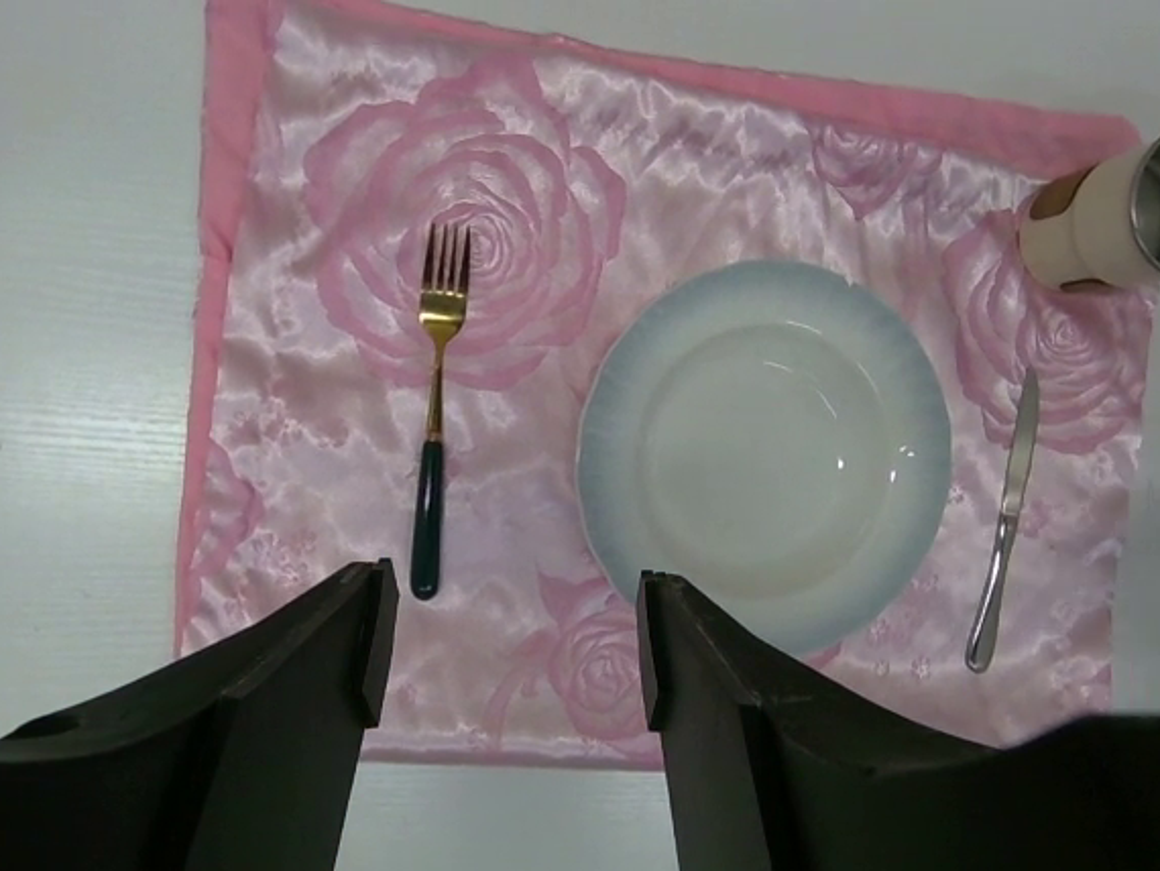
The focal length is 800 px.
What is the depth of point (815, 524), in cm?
45.9
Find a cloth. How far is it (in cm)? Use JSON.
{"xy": [609, 173], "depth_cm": 41.6}
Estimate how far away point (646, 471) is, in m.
0.436
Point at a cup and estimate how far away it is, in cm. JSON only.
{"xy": [1110, 224], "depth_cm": 40.6}
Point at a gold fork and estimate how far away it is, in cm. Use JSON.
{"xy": [446, 275], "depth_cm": 40.8}
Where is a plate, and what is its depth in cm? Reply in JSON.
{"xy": [768, 426], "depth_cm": 44.8}
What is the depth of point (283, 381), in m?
0.397
